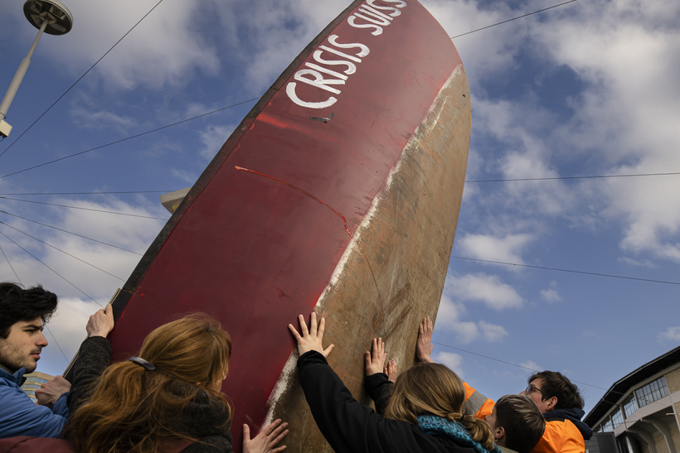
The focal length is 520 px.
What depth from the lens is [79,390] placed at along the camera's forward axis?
6.07 ft

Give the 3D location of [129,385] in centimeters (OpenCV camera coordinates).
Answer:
(-58, 44, 152)

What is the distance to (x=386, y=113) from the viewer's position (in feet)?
10.7

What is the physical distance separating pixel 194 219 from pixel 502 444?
1.87 m

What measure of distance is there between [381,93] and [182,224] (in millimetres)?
1580

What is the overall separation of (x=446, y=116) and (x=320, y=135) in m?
1.32

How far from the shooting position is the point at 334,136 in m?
2.94

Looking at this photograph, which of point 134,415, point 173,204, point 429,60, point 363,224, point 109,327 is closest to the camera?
point 134,415

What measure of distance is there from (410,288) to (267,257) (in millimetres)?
1051

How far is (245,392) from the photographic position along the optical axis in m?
2.05

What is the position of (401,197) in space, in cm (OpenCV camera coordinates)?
(36, -17, 302)

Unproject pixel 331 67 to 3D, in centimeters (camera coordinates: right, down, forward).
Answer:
(-5, -104, 337)

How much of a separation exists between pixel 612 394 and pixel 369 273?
4295 centimetres

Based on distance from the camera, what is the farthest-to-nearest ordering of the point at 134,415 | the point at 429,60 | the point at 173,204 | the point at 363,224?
the point at 429,60, the point at 173,204, the point at 363,224, the point at 134,415

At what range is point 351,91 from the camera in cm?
324

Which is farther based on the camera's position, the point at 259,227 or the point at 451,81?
the point at 451,81

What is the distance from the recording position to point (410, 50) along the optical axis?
388cm

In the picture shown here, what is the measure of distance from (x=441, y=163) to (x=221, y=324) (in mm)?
2065

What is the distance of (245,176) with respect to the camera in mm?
2624

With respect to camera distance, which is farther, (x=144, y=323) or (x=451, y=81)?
(x=451, y=81)

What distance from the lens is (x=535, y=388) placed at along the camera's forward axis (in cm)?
345

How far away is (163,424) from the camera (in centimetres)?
150

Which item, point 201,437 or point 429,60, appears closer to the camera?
point 201,437
